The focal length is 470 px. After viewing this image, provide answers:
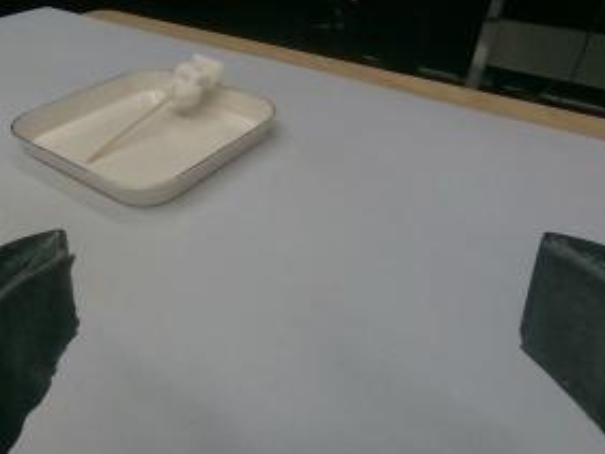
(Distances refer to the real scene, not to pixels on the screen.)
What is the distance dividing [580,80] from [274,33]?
3.205 ft

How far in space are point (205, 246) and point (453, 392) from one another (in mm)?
136

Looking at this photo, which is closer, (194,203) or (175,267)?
(175,267)

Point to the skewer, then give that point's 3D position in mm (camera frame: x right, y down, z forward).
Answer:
(128,130), at (-131, -73, 337)

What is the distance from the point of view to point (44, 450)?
158 millimetres

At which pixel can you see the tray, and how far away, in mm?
(117,186), 258 mm

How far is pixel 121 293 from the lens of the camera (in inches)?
8.58

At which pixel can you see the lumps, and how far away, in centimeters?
[192, 80], 36.7 centimeters

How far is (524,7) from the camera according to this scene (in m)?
1.510

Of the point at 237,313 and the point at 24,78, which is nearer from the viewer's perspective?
the point at 237,313

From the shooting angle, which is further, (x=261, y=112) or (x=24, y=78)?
(x=24, y=78)

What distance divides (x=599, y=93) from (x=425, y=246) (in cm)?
156.5

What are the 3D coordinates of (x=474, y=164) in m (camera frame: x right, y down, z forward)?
(0.117, -0.043, 0.335)

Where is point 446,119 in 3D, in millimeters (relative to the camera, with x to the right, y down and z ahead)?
(114, -87, 390)

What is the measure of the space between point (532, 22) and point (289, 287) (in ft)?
5.292

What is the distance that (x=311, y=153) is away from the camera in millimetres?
335

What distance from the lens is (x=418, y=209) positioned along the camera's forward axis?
0.951ft

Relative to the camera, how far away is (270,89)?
1.386 feet

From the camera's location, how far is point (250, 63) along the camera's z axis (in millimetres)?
474

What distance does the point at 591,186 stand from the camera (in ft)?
1.055
